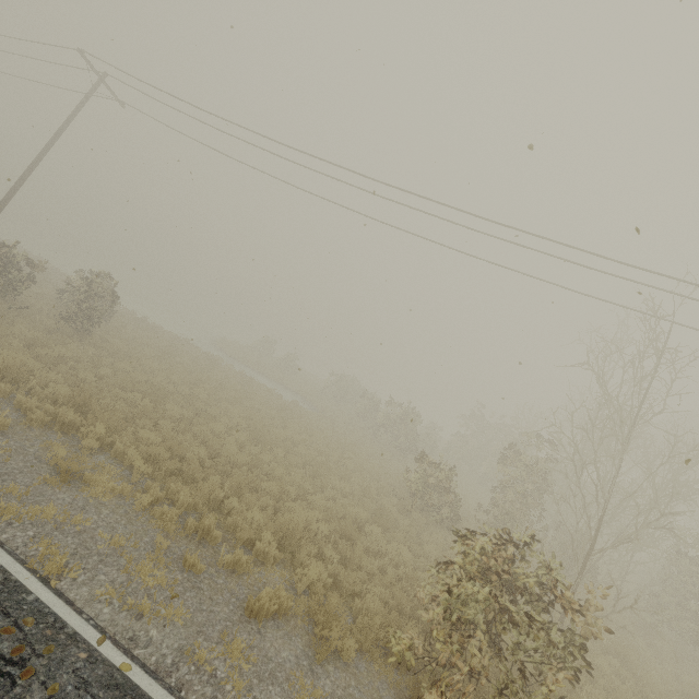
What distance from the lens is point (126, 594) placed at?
17.6ft

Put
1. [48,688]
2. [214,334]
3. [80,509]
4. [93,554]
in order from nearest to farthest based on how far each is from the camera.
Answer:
1. [48,688]
2. [93,554]
3. [80,509]
4. [214,334]

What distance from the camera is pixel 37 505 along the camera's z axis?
20.0ft

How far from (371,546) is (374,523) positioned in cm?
161

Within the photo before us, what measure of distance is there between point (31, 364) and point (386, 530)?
476 inches

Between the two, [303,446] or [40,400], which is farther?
[303,446]

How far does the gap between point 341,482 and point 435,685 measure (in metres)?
7.83

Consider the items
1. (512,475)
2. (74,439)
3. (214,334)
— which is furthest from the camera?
(214,334)

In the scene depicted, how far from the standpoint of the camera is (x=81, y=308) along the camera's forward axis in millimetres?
16078

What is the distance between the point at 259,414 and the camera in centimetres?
1786

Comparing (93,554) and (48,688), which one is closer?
(48,688)

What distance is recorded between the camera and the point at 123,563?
231 inches

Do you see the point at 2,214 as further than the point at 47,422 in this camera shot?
Yes

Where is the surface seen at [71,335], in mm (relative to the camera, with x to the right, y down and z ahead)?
(-12495, -614, 15711)

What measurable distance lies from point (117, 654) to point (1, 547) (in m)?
2.38

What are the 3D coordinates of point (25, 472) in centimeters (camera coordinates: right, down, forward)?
(-628, 238, 678)

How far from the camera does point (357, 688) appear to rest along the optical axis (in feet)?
18.6

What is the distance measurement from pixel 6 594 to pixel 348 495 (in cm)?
1058

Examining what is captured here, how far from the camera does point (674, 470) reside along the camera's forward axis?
14797 mm

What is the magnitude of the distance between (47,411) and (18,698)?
23.4 feet

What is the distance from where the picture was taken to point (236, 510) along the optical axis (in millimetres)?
8781
